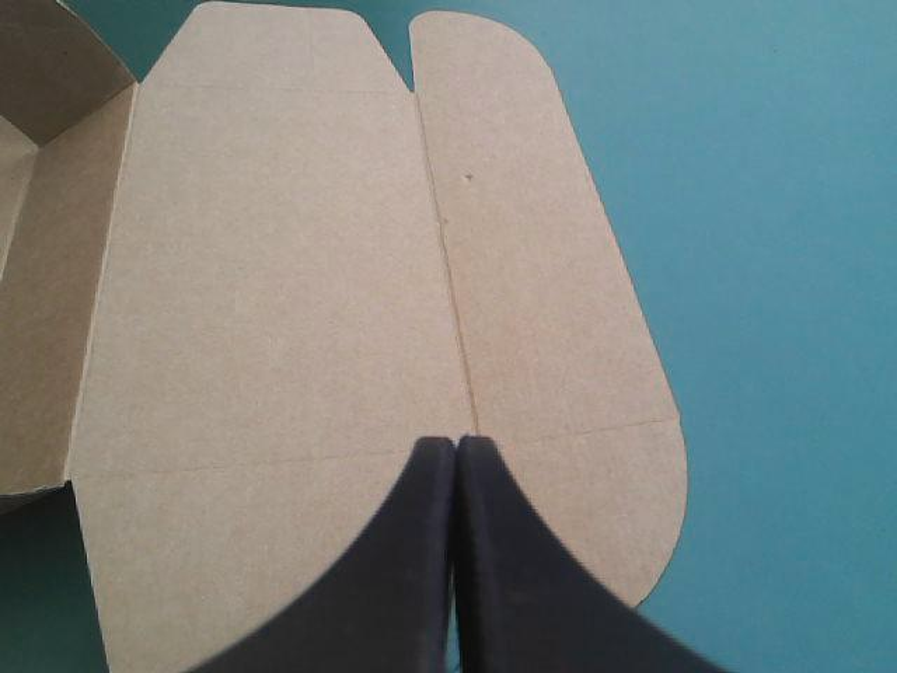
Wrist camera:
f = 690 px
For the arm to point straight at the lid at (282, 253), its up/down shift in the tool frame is 1.5 inches down.
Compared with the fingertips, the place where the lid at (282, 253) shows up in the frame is higher.
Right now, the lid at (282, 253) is 11.5 inches from the gripper tips.
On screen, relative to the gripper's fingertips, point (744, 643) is lower.
